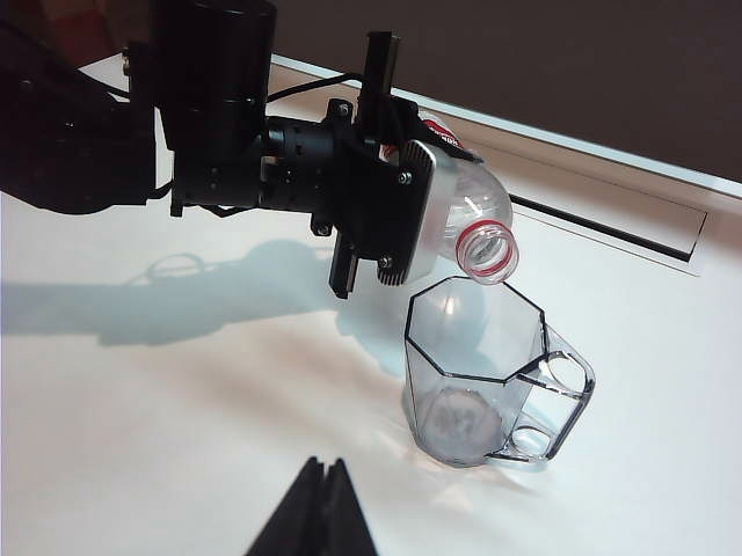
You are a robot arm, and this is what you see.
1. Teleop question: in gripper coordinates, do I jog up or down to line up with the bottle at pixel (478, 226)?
Down.
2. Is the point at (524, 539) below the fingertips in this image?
Yes.
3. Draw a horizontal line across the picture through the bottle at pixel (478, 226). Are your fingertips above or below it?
Below.
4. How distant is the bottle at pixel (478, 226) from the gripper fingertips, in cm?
Approximately 19.7 cm.
